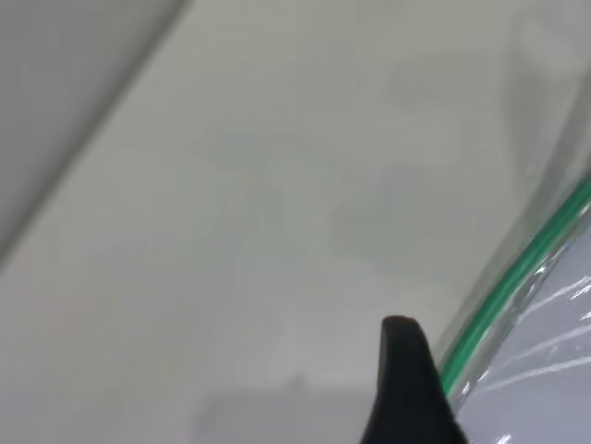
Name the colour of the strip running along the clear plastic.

The strip is green.

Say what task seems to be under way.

Handling a zip-seal plastic bag

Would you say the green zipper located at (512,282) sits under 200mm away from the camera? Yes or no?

no

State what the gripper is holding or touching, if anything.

The dark fingertip is right by the edge of a clear plastic bag and may be touching it, but no firm grip is visible.

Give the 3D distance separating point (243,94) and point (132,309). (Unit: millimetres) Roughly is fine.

137mm

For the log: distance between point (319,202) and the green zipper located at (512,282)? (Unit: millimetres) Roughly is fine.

111mm

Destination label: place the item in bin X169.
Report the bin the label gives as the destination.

The label gives bin X169 as the destination.

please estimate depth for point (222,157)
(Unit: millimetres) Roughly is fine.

322mm

